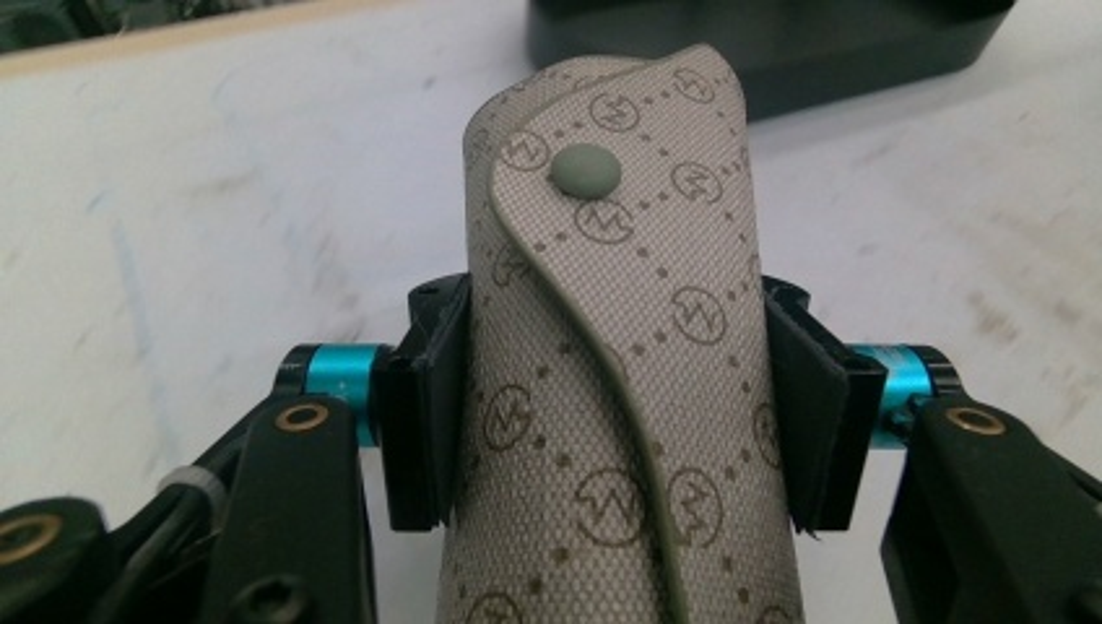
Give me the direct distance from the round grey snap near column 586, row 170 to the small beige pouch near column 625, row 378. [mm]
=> Straight line: 35 millimeters.
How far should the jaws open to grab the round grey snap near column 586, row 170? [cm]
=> Approximately 1.2 centimeters.
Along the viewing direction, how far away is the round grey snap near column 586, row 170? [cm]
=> Maybe 9.2 centimeters.
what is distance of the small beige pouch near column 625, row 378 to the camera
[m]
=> Roughly 0.079 meters.
